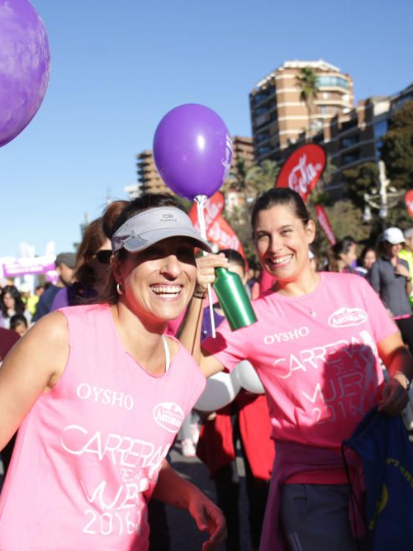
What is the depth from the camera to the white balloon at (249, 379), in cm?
361.4
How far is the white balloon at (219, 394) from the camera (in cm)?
354.9
